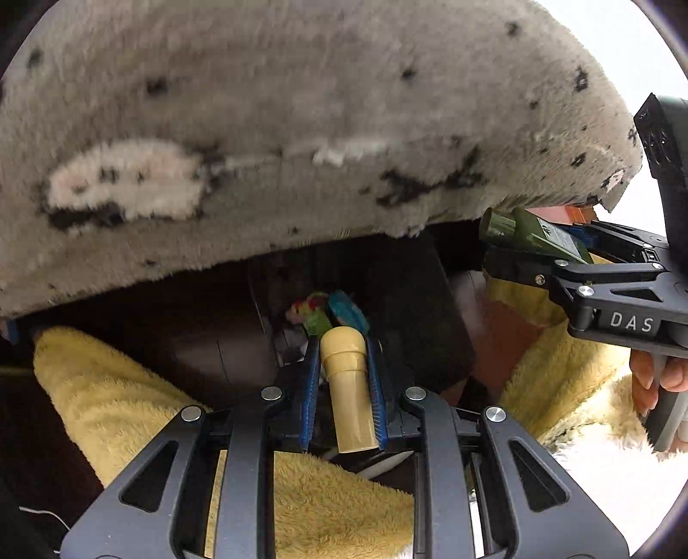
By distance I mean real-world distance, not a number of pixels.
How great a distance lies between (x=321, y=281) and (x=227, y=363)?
21.8 cm

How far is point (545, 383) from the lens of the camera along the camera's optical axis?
0.203 m

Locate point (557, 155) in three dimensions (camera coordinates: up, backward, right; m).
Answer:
(0.110, -0.162, 0.193)

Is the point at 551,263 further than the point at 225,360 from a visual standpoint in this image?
No

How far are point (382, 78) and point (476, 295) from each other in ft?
2.052

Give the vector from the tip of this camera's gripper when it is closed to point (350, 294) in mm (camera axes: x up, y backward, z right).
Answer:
(5, -315, 9)

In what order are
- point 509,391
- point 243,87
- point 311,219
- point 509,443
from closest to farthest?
point 509,443 < point 243,87 < point 311,219 < point 509,391

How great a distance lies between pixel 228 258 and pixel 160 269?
5.2 centimetres

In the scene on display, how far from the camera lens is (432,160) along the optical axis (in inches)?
5.66

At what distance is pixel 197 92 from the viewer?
65mm

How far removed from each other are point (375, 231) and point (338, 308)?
22.1 centimetres

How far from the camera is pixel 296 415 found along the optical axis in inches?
2.76

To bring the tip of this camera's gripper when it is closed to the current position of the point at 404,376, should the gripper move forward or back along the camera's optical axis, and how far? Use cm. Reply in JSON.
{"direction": "back", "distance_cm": 4.3}

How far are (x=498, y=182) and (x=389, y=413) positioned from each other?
200mm

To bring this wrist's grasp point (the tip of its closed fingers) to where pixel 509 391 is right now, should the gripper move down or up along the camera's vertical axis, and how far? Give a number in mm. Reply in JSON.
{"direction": "down", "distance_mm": 101}

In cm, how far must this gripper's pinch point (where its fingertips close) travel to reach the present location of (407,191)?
10.9

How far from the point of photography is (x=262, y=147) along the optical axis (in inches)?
4.00

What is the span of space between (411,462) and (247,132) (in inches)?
12.49

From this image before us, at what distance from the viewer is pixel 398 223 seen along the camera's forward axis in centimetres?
20.0

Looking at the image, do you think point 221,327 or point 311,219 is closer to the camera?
point 311,219

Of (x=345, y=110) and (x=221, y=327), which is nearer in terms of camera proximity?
(x=345, y=110)

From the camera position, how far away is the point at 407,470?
0.739ft

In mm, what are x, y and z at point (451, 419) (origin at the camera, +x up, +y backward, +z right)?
(-40, -62, 30)

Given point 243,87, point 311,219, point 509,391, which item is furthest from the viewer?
point 509,391

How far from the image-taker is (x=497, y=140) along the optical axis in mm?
135

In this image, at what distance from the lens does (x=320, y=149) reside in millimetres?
114

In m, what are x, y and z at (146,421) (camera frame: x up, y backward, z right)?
(-0.141, -0.175, -0.194)
